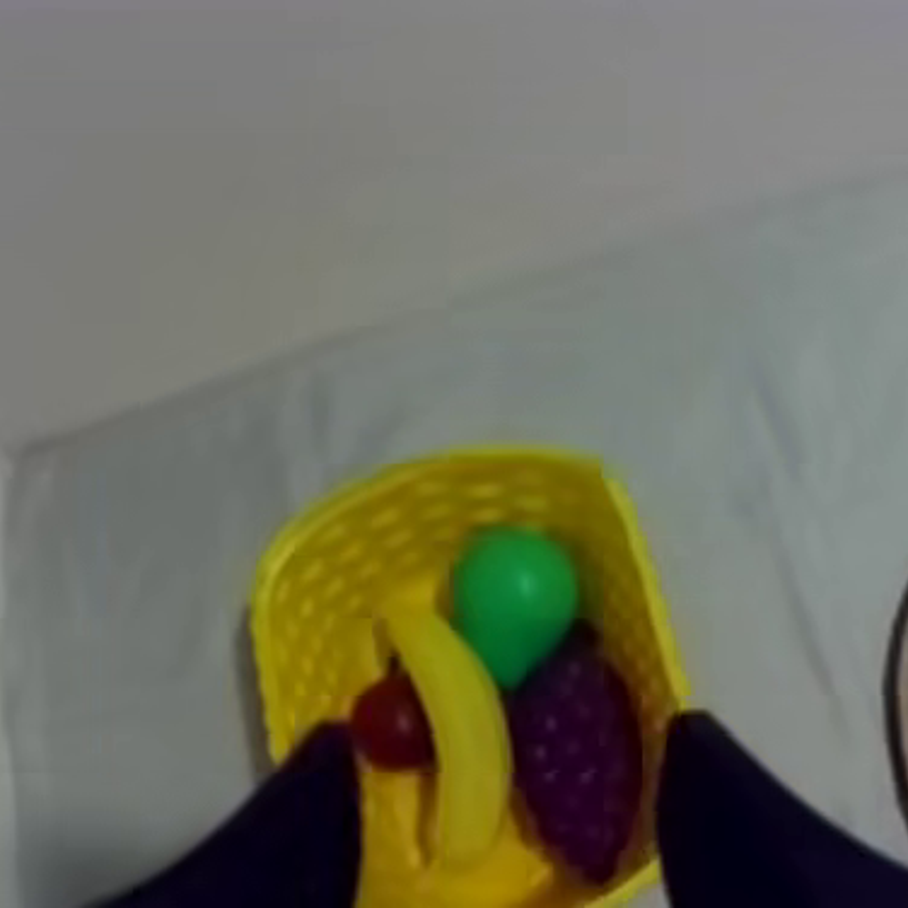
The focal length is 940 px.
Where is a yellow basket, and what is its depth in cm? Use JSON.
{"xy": [310, 604], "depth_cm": 46.2}
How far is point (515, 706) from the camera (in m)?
0.47
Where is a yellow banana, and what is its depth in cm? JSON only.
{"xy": [452, 728], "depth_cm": 45.6}
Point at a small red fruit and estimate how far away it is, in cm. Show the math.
Position in the image: (387, 718)
Opposite edges: (377, 685), (401, 771)
Size in pixels = √((401 − 377)² + (771 − 685)²) = 89 px
True size ≈ 4.8 cm
Depth = focal length × true size ÷ size in pixels = 940 × 4.8 ÷ 89 = 50.7 cm
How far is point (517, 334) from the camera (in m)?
0.63
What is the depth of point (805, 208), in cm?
62.3
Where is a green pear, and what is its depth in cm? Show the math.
Position in the image: (513, 602)
Opposite edges: (463, 639), (562, 546)
Size in pixels = √((562 − 463)² + (639 − 546)²) = 136 px
True size ≈ 7.0 cm
Depth = focal length × true size ÷ size in pixels = 940 × 7.0 ÷ 136 = 48.4 cm
